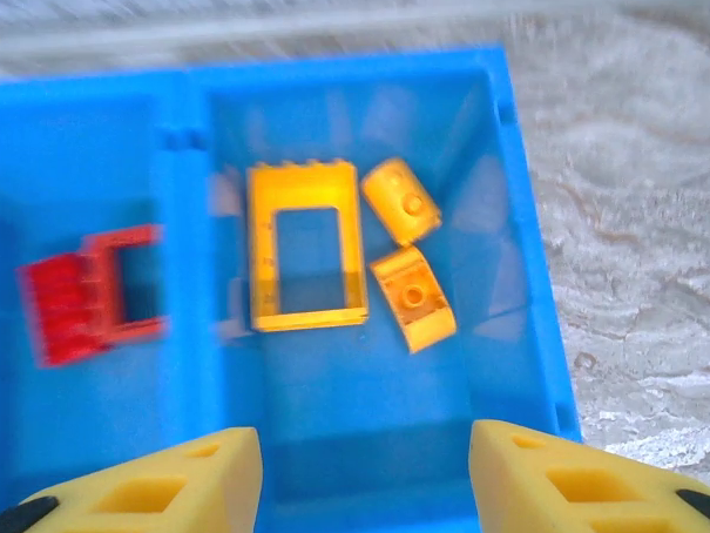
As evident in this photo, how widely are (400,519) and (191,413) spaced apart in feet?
0.414

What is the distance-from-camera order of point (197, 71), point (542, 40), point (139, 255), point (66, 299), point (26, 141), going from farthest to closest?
point (542, 40) > point (139, 255) > point (66, 299) > point (26, 141) > point (197, 71)

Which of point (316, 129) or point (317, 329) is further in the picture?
point (317, 329)

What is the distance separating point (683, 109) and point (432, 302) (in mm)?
254

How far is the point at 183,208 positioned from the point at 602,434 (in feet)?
0.930

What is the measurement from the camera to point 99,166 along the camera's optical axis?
26.0 centimetres

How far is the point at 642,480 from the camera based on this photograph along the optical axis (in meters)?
0.064

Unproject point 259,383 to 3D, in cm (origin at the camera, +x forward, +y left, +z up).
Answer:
(27.1, 5.6, -6.9)

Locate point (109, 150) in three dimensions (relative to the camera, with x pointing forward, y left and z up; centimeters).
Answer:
(24.7, 13.2, 6.2)

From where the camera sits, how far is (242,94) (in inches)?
8.42

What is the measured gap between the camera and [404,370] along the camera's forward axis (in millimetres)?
291

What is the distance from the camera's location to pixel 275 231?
0.999 feet

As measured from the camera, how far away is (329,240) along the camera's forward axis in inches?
12.06

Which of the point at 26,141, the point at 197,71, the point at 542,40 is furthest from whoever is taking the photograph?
the point at 542,40

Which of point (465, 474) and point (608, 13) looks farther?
point (608, 13)

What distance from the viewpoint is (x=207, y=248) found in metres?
0.193

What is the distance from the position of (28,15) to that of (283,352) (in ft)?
1.035

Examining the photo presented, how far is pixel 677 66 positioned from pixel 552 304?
0.287 metres

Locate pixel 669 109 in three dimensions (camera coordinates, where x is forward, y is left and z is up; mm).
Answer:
(343, -238, 119)

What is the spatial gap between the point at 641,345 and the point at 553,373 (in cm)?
16.2

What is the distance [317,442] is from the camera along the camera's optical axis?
11.04 inches

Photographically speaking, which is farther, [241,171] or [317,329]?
[317,329]

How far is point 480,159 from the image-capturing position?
0.230m
